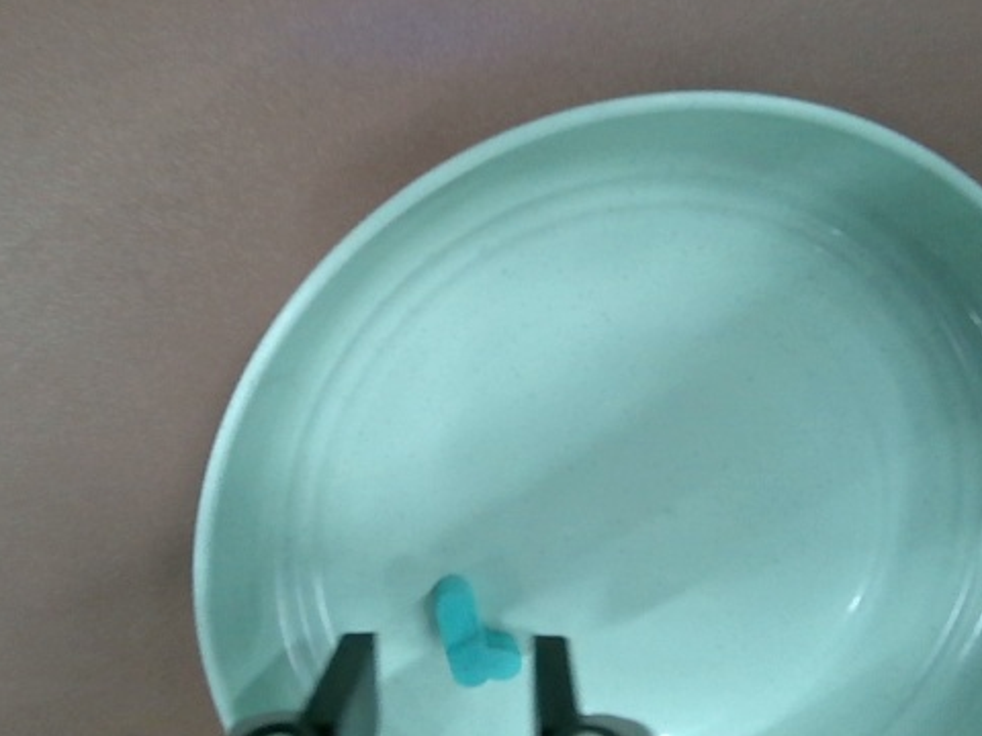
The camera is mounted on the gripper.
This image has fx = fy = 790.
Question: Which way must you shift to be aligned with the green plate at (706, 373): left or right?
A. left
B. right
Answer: B

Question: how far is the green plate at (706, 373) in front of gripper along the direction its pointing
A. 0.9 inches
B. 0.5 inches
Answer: A

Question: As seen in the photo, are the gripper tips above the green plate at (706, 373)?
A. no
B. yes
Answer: A

